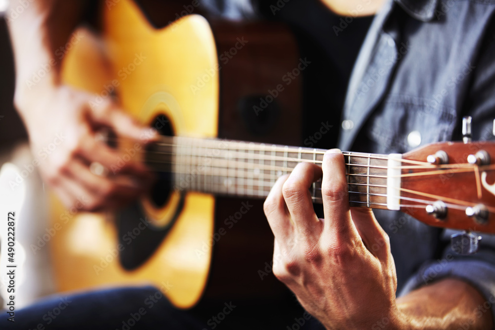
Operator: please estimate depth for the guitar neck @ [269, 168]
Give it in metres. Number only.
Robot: 0.412
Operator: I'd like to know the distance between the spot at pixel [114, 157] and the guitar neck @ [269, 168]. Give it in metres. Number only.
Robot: 0.208
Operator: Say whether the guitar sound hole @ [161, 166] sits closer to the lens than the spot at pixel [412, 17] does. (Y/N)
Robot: N
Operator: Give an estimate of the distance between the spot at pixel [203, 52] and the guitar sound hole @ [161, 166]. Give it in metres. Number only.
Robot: 0.125
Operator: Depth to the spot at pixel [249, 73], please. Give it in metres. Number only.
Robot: 0.493
